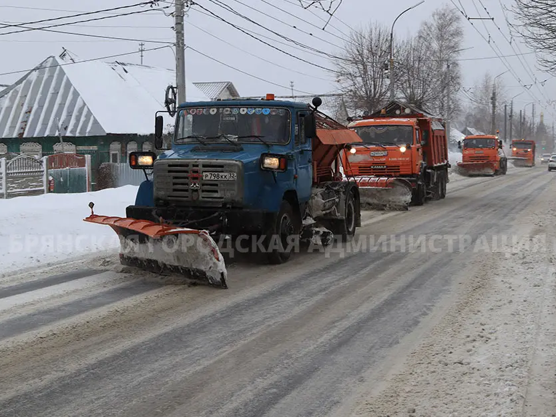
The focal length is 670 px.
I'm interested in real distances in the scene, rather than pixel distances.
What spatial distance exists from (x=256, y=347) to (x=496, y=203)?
1605 centimetres

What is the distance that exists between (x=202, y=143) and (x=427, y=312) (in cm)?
441

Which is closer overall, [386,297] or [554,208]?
[386,297]

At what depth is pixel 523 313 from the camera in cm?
699

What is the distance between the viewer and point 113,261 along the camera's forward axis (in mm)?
9967

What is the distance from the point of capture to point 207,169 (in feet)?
29.8

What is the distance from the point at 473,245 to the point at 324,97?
1984 inches

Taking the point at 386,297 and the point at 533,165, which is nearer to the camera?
the point at 386,297

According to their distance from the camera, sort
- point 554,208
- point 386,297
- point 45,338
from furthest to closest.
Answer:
point 554,208, point 386,297, point 45,338

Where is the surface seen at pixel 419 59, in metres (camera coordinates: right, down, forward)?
(9.46, -9.95, 44.73)

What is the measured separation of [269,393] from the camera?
4879 mm

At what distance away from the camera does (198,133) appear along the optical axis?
10.1m

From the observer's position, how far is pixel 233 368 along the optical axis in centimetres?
538

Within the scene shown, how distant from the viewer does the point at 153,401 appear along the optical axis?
185 inches

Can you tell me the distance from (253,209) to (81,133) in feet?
84.7

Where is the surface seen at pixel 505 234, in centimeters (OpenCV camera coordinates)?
(446, 51, 1311)

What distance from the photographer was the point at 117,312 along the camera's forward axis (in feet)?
23.2

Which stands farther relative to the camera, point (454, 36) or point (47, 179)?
point (454, 36)

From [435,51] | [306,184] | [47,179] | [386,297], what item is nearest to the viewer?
[386,297]

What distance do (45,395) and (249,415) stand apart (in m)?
1.50

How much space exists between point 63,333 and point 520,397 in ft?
13.3

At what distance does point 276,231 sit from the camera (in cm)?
951

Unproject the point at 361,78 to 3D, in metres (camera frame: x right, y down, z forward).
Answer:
(4.89, -7.64, 39.27)
